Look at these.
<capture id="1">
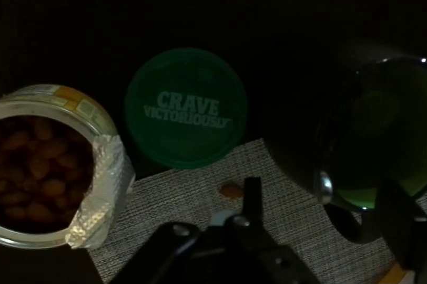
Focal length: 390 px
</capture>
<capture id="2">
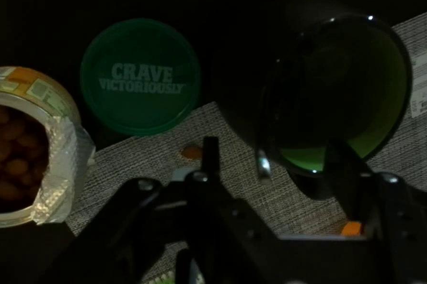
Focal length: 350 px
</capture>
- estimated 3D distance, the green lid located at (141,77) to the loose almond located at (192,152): 7.4 centimetres
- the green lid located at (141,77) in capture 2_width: 8.5 centimetres
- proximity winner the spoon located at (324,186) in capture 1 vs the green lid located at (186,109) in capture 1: the spoon
